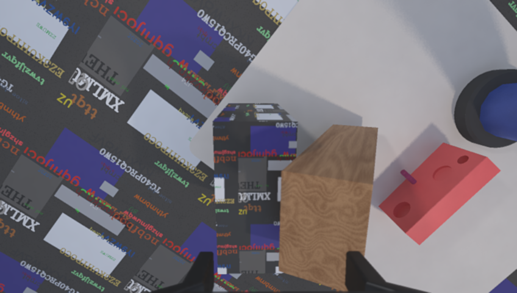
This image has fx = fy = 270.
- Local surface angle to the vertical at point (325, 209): 64 degrees
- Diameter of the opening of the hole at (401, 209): 2.2 cm
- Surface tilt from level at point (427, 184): 90 degrees
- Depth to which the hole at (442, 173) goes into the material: 0.3 cm
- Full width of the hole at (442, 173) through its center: 2.1 cm
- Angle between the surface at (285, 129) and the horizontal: 0 degrees
